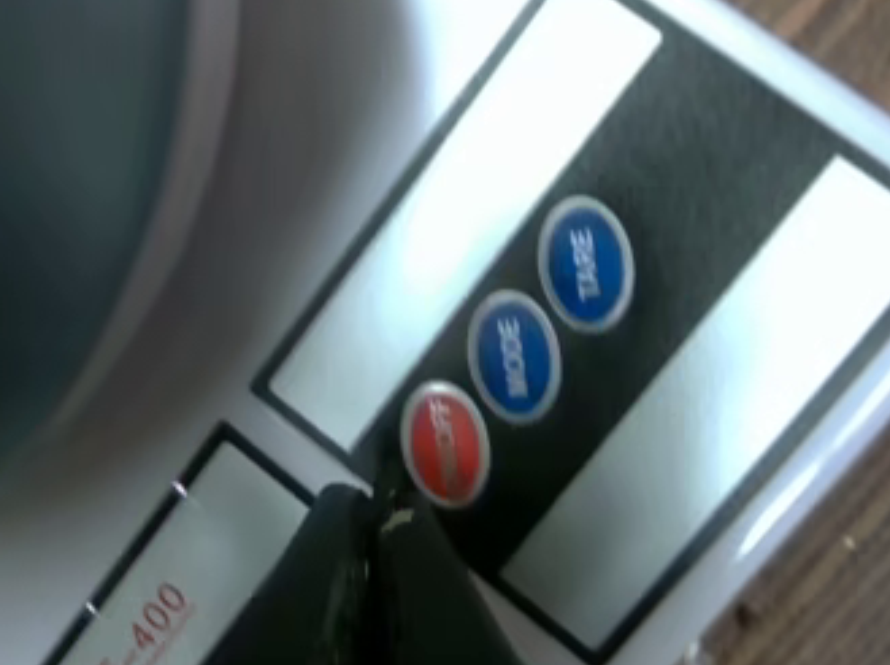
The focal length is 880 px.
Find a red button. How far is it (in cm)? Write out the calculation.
Position in the image: (445, 441)
Edge pixels: (445, 382), (445, 509)
Size in pixels = 509 - 382 = 127 px
True size ≈ 1.6 cm
Depth = focal length * true size / size in pixels = 880 * 1.6 / 127 = 11.1 cm
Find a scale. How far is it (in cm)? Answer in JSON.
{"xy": [856, 247], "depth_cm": 10.0}
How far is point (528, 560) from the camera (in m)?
0.108
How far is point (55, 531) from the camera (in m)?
0.122
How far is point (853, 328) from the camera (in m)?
0.100
